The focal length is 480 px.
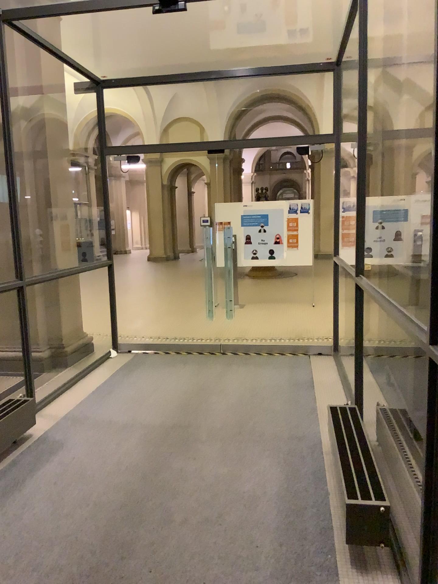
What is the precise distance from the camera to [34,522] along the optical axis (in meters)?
2.60

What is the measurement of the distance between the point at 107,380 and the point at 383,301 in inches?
127

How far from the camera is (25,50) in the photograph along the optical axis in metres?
4.12

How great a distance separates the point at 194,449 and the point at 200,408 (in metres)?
0.74

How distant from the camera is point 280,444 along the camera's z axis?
3.40 meters

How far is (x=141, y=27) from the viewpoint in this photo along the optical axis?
4.16 metres

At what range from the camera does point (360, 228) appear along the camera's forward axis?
3596mm

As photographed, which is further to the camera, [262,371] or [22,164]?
[262,371]

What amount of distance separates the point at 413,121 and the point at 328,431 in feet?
10.2

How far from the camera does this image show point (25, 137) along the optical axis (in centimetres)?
415

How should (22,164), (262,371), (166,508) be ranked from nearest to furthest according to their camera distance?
(166,508) < (22,164) < (262,371)

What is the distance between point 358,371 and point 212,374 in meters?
2.24

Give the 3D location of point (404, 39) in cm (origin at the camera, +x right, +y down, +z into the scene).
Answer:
(172, -229, 449)

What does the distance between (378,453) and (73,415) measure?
241 centimetres

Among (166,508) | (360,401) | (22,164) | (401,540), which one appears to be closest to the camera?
(401,540)

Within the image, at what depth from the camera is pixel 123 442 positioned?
11.5ft

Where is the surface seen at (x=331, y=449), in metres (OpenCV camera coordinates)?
(0.65, 0.94, 2.79)

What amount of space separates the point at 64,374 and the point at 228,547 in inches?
119

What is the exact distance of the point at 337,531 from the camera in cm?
238

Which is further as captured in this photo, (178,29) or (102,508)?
(178,29)

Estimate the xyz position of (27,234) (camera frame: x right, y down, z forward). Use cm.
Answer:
(-168, -45, 427)

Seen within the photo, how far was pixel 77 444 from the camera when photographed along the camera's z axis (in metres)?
3.48
